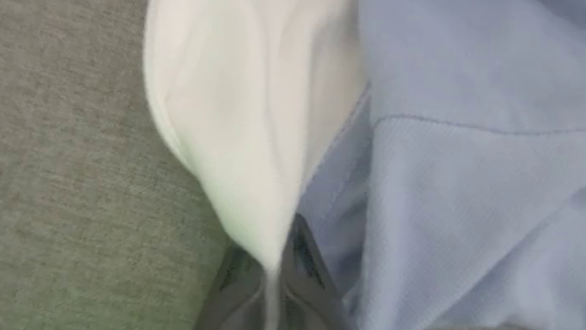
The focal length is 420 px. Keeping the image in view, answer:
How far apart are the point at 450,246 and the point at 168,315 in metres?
0.07

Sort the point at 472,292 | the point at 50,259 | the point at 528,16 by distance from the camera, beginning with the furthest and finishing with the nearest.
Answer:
the point at 528,16 > the point at 472,292 > the point at 50,259

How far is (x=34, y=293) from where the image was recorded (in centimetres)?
8.5

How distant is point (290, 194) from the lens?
99 mm

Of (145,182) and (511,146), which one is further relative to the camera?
(511,146)

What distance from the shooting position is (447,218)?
0.11 m

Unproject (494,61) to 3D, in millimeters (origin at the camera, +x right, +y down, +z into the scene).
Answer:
(59, -31, 129)

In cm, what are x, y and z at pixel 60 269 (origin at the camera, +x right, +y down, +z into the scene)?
(-5.4, 2.4, 8.8)

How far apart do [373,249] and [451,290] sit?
0.02 m

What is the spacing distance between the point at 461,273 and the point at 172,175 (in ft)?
0.25

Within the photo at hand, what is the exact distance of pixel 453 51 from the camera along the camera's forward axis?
126 mm

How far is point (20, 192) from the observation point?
91mm

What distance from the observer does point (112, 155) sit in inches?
3.91

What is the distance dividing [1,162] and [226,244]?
0.187ft

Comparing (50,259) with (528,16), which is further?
(528,16)

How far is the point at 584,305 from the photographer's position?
0.12 meters

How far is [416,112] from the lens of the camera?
0.11m

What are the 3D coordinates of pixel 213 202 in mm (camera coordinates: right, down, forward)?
(-19, 9, 98)

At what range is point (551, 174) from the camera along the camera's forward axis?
120 mm

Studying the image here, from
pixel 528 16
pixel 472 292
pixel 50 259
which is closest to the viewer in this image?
pixel 50 259

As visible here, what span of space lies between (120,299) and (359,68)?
0.285 feet

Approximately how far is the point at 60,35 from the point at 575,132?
148 millimetres

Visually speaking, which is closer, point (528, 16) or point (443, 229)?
point (443, 229)
